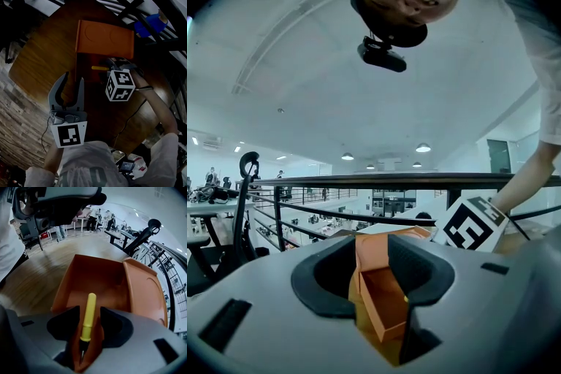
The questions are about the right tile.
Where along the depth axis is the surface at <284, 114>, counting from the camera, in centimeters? 246.5
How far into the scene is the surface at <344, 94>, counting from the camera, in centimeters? 228.7
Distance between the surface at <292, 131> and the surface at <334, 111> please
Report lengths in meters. 1.620
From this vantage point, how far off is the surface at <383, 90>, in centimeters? 219.7
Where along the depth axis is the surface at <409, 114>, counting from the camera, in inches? 122.7
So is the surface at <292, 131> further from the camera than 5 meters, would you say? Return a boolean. false
